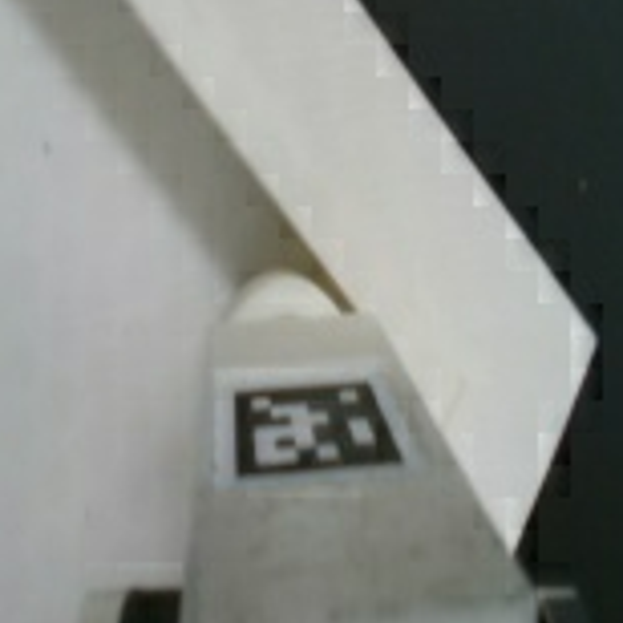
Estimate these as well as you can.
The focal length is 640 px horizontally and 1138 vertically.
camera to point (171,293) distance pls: From where the picture was taken, point (171,293) is about 15 centimeters away.
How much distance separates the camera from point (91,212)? Along the camera's viewing axis, point (91,212) is 14 centimeters out.
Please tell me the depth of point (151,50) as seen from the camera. The camera depth at point (151,50) is 14 centimeters.
